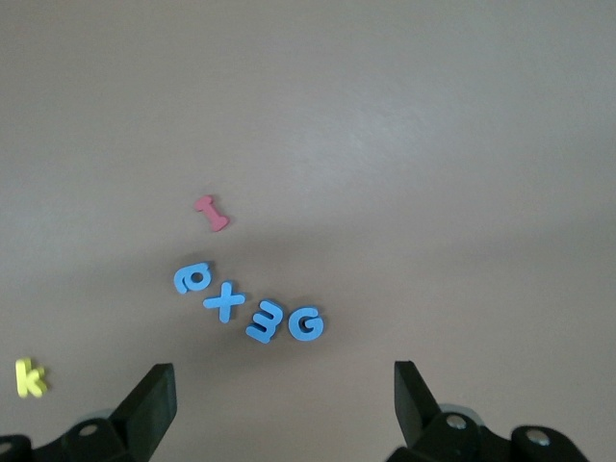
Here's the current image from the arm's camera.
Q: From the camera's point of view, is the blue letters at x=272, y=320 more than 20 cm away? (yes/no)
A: Yes
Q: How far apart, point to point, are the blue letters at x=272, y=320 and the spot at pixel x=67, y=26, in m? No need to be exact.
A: approx 0.31 m
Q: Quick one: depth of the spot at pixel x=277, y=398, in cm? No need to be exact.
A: The camera is 36 cm from the spot at pixel x=277, y=398.
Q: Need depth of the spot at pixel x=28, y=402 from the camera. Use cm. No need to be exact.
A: 36 cm, roughly.
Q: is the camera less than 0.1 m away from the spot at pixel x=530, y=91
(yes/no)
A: No
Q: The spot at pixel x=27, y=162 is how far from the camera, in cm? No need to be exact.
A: Around 33 cm.
